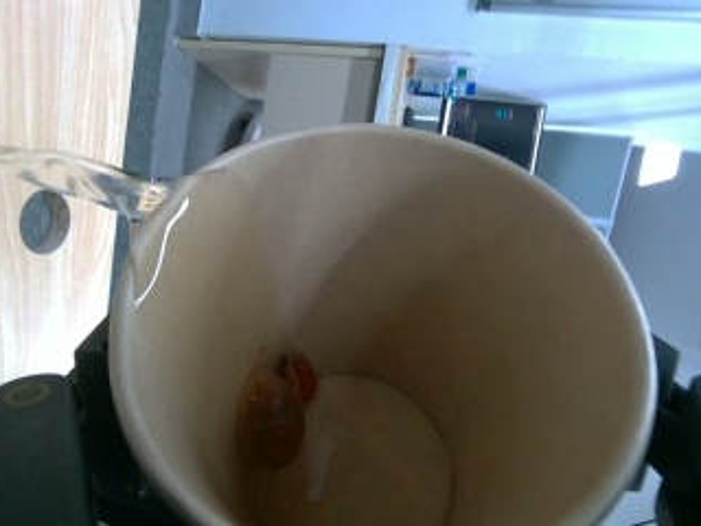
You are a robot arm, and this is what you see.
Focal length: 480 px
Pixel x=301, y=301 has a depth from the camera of 12.5cm.
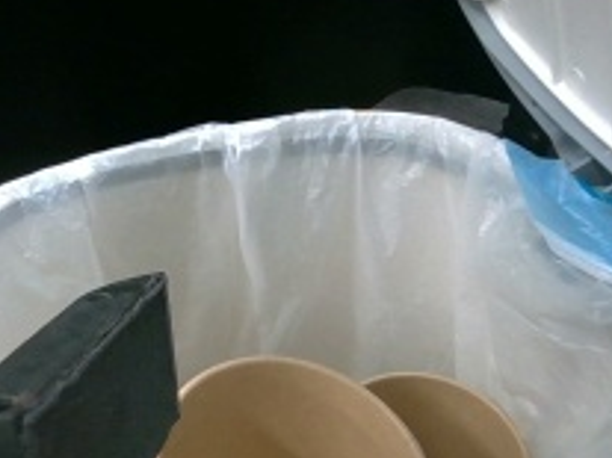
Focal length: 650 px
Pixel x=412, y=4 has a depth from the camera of 164.7cm.
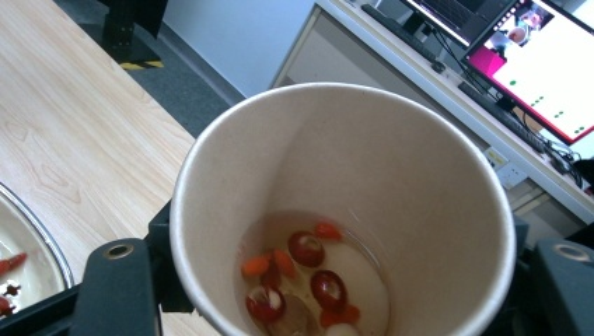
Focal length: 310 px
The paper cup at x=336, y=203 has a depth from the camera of 13.0cm.
